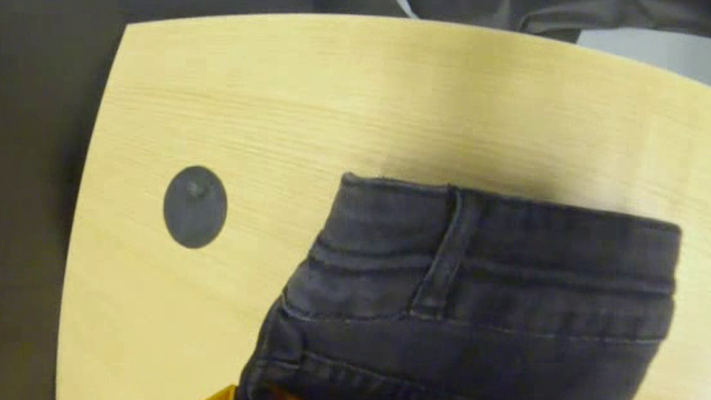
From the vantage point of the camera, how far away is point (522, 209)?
0.175 m

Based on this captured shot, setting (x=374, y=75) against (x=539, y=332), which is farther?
(x=374, y=75)

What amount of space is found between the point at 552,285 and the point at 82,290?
35.4cm

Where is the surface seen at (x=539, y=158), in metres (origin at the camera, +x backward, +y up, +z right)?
(-0.183, 0.023, 0.090)

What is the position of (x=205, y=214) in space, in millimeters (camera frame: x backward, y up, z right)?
(-252, -11, -96)

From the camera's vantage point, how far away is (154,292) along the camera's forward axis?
0.871 feet

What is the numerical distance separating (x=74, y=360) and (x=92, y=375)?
0.032m

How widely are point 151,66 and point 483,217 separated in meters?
0.270

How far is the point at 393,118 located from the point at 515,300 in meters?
0.117

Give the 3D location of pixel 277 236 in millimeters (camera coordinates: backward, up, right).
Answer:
(-233, -24, -45)

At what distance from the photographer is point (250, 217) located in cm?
24.0

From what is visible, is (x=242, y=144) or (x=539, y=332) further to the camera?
(x=242, y=144)

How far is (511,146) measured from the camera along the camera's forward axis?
0.189 m

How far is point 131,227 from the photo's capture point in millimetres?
277

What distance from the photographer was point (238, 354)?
237mm

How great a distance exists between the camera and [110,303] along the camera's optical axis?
0.927 feet

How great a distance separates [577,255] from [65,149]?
0.360 m

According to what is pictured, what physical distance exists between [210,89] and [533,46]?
8.03 inches

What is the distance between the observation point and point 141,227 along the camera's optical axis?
0.273 metres

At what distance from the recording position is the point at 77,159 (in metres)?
0.289
